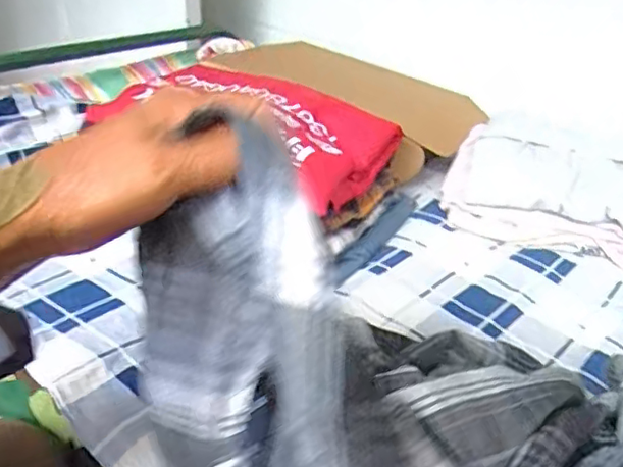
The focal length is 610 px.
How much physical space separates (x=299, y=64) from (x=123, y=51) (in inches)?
12.41

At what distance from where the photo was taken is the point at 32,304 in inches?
24.47

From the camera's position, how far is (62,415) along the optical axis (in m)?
0.50

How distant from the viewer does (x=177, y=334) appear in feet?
1.07

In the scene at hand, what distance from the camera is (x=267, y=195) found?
268mm

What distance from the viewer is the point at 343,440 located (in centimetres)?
28.0

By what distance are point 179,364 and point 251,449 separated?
59 millimetres

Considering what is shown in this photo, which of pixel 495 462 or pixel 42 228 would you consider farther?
pixel 495 462

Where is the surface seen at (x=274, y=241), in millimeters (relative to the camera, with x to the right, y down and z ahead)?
(-16, 3, 267)

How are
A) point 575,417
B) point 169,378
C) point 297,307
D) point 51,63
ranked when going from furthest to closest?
point 51,63, point 575,417, point 169,378, point 297,307

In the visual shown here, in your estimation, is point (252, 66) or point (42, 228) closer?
point (42, 228)

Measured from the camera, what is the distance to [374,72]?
1165 mm

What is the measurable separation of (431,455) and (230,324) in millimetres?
117

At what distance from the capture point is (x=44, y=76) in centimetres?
102.1

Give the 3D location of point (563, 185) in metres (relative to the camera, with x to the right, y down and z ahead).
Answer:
(0.335, -0.064, 0.801)

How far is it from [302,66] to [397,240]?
51.5 cm

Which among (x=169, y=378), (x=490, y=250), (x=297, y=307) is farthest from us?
(x=490, y=250)

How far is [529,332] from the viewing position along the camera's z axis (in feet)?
2.14

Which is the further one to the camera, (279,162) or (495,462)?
(495,462)

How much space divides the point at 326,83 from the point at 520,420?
0.91m

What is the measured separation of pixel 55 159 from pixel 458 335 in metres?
0.32

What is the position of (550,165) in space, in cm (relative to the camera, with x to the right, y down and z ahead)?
(32.1, -9.1, 81.2)

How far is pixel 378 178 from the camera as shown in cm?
80.0
